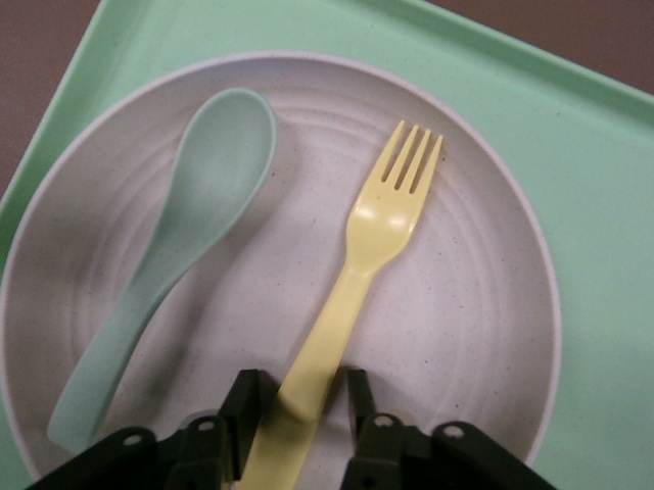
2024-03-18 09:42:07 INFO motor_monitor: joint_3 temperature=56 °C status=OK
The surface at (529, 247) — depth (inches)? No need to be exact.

5 inches

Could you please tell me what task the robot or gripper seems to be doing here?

The gripper seems to be picking up or placing a yellow fork on a plate.

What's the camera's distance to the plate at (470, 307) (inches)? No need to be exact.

6 inches

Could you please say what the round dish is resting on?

The plate is resting on a light green tray.

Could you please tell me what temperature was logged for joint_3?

56 °C

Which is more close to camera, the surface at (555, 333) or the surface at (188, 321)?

the surface at (555, 333)

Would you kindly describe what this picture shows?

A black gripper is positioned around the handle of a yellow fork on a pale speckled plate, with a light green spoon beside it and a green tray underneath.

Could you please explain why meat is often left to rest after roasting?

Resting lets the juices settle back through the meat, so it stays moister when it is carved.

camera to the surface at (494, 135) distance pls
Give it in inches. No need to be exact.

7 inches

